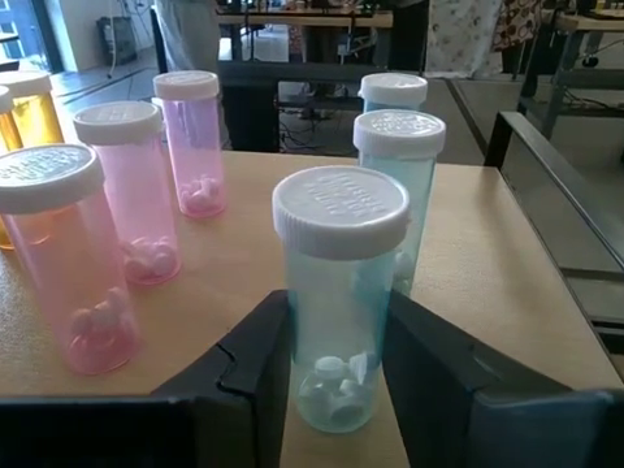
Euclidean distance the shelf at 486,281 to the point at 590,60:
365.7 cm.
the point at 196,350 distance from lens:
13.2 cm.
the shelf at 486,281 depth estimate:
16.4 cm.
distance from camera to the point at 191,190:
19.5 cm.
